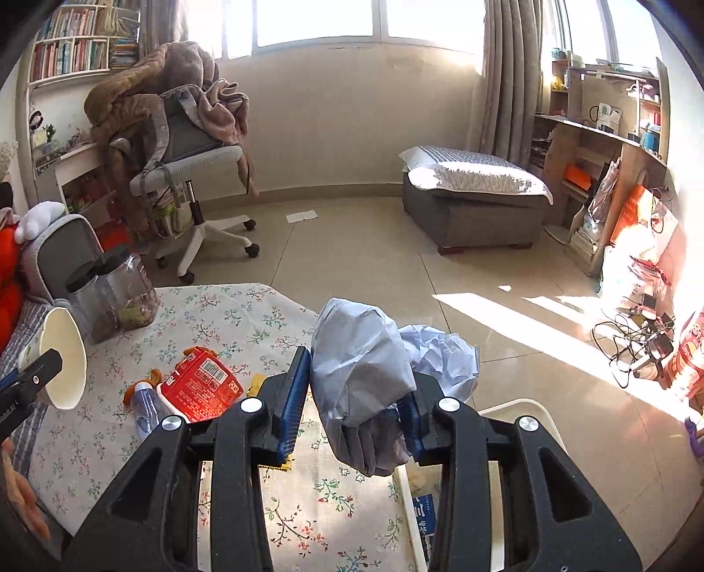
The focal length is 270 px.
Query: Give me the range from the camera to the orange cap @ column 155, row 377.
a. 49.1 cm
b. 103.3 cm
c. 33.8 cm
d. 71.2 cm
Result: c.
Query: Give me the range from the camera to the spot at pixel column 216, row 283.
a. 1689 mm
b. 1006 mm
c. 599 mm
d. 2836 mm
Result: b.
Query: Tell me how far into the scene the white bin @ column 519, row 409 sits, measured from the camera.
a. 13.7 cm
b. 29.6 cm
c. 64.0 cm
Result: b.
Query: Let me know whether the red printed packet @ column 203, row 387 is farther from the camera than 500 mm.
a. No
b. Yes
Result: a.
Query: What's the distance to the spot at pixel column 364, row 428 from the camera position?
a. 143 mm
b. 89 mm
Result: b.
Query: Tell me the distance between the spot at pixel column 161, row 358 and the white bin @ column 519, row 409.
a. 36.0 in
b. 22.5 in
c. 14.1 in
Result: b.
